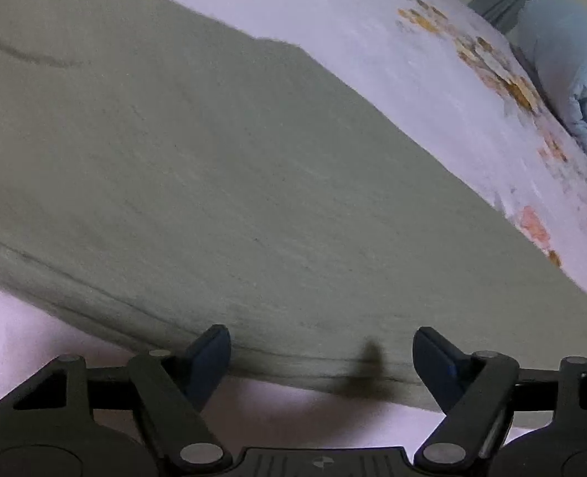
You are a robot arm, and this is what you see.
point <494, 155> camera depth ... 19 inches
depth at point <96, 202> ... 7 inches
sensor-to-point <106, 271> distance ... 6 inches
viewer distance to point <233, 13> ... 14 inches
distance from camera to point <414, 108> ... 17 inches
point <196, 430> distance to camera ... 3 inches
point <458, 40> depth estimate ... 29 inches
